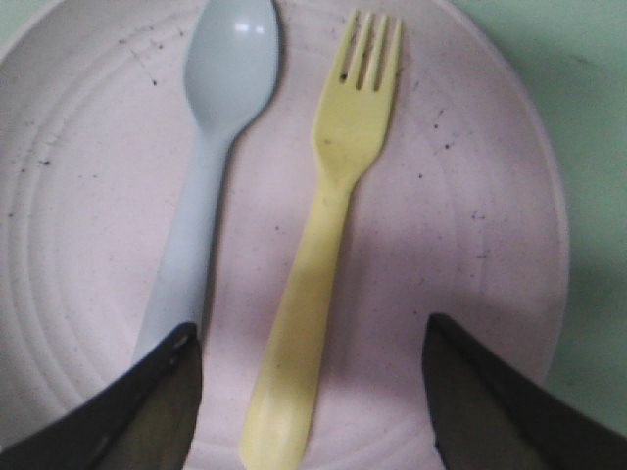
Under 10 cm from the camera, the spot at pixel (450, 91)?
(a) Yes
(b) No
b
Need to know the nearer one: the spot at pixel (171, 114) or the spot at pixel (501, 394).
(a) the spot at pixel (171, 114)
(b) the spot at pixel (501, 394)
b
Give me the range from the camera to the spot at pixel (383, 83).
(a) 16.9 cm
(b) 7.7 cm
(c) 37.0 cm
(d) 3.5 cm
a
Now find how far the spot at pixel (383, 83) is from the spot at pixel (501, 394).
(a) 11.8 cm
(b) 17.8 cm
a
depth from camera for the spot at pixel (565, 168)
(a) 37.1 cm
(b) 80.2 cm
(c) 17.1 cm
c
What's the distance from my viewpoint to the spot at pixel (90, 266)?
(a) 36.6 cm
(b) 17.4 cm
b
